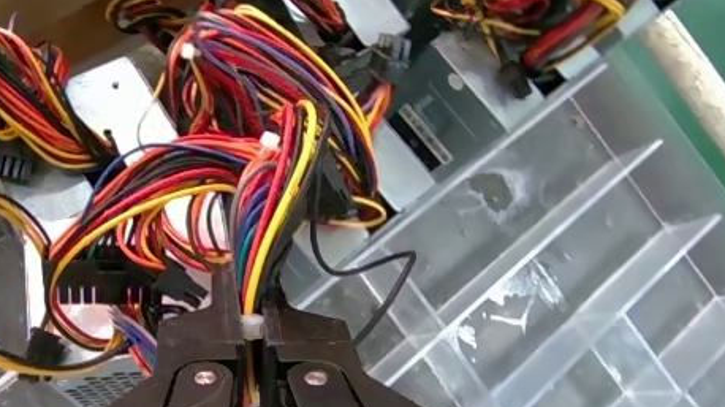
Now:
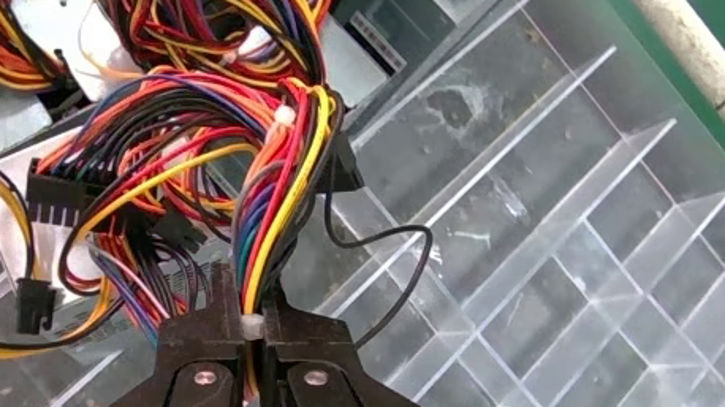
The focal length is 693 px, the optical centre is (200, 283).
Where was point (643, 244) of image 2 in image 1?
[682, 336]
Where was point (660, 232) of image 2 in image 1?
[701, 324]
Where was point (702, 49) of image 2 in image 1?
out of view
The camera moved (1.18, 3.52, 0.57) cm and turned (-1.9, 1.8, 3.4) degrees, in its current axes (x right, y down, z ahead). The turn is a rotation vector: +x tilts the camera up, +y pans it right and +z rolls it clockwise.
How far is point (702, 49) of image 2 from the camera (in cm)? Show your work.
Match in image 1: out of view, so can't triangulate
Estimated depth ≈ 53.1 cm
